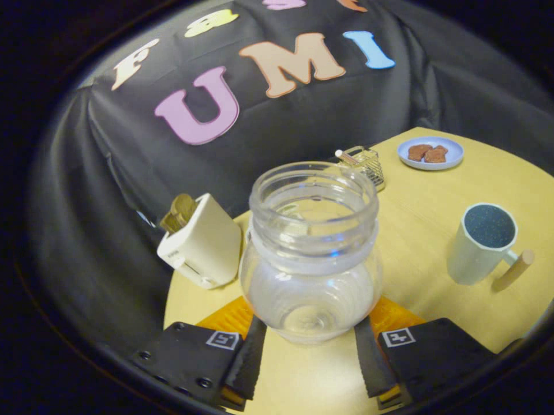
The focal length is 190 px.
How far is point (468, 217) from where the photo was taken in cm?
13.6

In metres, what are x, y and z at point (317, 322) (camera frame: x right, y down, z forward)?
(0.017, 0.066, 0.076)

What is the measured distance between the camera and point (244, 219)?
1.801 ft

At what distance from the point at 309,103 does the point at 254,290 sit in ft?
2.32

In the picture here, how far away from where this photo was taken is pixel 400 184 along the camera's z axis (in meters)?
0.38

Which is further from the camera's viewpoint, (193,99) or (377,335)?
(193,99)

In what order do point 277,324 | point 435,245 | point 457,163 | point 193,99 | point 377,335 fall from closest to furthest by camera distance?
point 377,335
point 277,324
point 435,245
point 457,163
point 193,99

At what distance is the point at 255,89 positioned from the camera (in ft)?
1.78

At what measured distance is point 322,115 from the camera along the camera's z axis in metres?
0.62

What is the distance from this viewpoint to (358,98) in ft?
1.92

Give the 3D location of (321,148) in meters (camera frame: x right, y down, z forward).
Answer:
(0.161, -0.260, 0.681)

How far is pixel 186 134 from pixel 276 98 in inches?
13.98

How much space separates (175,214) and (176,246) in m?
0.10

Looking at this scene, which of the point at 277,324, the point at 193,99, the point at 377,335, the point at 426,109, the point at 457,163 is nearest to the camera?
the point at 377,335

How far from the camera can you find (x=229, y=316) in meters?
0.09

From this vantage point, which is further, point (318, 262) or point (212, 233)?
point (212, 233)

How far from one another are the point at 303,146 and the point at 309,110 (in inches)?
6.36

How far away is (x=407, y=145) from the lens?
0.46 metres

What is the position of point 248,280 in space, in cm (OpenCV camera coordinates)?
(-1.6, 4.3, 9.2)

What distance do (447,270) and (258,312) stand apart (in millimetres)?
267

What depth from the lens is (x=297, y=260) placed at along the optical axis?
0.07 metres

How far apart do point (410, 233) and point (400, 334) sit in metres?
0.28

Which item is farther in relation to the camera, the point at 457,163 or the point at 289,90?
the point at 289,90
